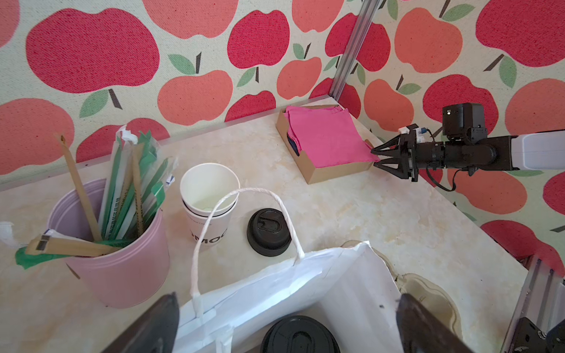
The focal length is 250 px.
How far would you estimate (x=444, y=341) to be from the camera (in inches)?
2.75

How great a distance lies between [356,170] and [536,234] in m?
0.471

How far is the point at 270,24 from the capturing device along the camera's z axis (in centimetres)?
58.7

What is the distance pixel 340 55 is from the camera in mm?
832

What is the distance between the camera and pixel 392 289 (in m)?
0.206

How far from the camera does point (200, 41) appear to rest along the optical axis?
0.513 meters

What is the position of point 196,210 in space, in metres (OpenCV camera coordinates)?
(-0.122, 0.044, 0.357)

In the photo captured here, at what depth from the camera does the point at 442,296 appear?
0.422 m

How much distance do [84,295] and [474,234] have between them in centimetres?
82.2

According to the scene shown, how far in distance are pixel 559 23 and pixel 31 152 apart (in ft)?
3.391

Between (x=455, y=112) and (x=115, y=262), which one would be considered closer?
(x=115, y=262)

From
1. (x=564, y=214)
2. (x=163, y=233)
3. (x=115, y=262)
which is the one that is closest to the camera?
(x=115, y=262)

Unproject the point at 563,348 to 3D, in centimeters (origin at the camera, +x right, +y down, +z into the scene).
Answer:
(41.1, 23.4, 36.8)

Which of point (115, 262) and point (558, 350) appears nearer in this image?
point (115, 262)

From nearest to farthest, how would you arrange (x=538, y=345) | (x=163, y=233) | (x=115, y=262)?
(x=115, y=262) → (x=163, y=233) → (x=538, y=345)

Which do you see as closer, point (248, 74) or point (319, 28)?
point (248, 74)

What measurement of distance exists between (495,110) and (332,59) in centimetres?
47.5

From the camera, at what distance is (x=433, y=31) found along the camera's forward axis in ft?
2.084

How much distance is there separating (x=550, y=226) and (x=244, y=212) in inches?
28.74

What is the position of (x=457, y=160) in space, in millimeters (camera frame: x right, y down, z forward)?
(357, -32, 497)

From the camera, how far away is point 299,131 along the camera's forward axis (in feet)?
2.116

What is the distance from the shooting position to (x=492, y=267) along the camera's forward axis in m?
0.582

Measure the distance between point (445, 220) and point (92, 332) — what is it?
0.742 metres
